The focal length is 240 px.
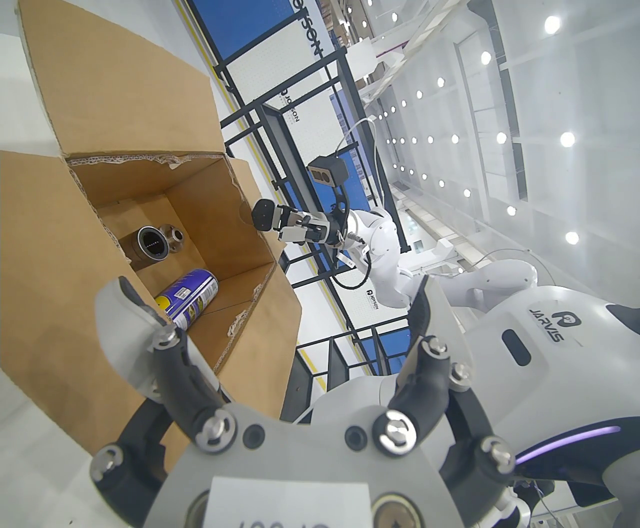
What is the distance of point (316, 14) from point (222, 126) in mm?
2645

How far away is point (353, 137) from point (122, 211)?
2.925m

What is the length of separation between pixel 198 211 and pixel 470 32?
5.541 m

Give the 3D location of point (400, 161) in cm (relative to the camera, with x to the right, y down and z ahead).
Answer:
(233.2, -262.3, 581.2)

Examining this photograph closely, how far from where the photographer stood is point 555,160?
3.517m

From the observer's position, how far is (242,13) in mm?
2314

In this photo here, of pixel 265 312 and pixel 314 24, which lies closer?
pixel 265 312

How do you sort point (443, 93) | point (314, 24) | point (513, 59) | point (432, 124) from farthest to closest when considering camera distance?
point (432, 124), point (443, 93), point (513, 59), point (314, 24)

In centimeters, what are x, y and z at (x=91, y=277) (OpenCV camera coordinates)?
(-14.3, 0.6, 15.4)

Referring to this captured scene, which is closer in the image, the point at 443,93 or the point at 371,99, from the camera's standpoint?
the point at 443,93

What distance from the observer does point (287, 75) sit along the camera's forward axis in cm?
255.0

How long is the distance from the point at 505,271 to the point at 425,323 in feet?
1.929

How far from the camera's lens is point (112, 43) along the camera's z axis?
7.92 inches

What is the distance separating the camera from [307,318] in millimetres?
2761

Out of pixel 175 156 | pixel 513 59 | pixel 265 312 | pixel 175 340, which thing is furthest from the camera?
pixel 513 59

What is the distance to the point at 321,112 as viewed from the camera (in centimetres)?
266.6

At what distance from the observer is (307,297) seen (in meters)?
2.992

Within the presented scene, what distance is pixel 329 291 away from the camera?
145.09 inches

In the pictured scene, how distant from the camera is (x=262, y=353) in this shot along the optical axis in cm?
33.1

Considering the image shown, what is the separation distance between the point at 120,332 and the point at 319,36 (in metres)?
3.538

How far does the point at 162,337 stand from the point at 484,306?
0.691m

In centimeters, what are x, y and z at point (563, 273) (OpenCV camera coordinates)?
(446.2, 9.3, 384.9)

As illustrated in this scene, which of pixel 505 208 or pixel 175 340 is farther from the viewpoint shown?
pixel 505 208
